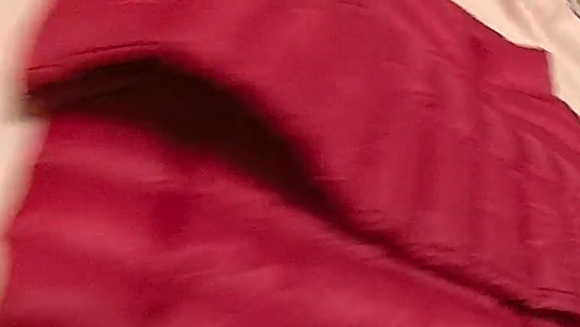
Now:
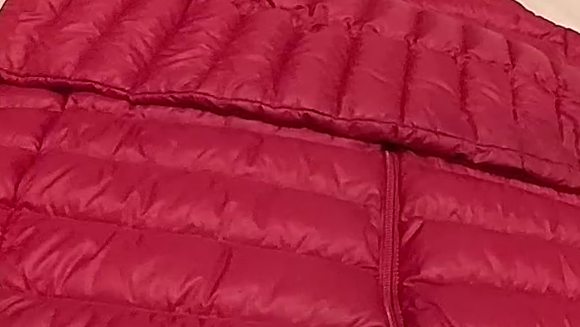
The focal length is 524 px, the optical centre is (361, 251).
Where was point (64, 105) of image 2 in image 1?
[170, 187]
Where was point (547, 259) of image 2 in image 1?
out of view
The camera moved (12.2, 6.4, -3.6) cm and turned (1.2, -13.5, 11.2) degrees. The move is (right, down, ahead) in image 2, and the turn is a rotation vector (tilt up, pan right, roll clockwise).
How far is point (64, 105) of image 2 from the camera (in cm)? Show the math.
In image 1: (170, 187)
Lens distortion: too large to triangulate
Depth ~ 22.7 cm
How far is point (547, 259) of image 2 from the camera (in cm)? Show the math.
In image 1: out of view, so can't triangulate
Depth ~ 24.5 cm
